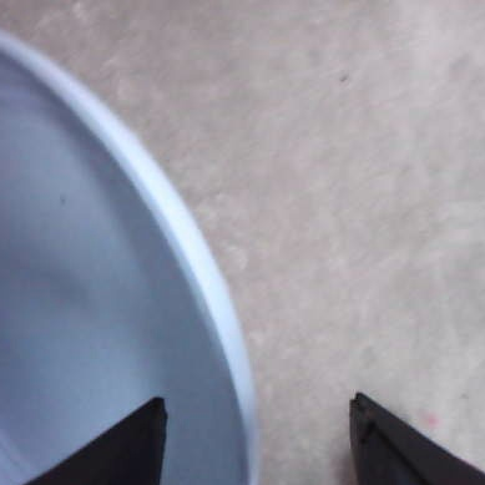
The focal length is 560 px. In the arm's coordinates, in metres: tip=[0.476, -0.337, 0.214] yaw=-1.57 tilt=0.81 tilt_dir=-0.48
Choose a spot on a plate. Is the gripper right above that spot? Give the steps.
Plate: pixel (13, 301)
Where the gripper would land: (183, 454)
Error right in the image ~ -0.052 m
Error up in the image ~ 0.053 m
Image right, in the arm's axes = (cos(yaw), sin(yaw)) = (cos(-1.57), sin(-1.57)) = (0.001, -1.000)
Image up, in the arm's axes = (-sin(yaw), cos(yaw)) = (1.000, 0.001)
Move = error right * image right + error up * image up = -0.052 * (0.001, -1.000) + 0.053 * (1.000, 0.001) = (0.053, 0.052) m
Goal = tip + move = (0.476, -0.337) + (0.053, 0.052) = (0.529, -0.285) m
Distance to move = sqrt(0.053**2 + 0.052**2) = 0.074 m
Lined up (within 0.02 m)? 0.074 >= 0.02, so no
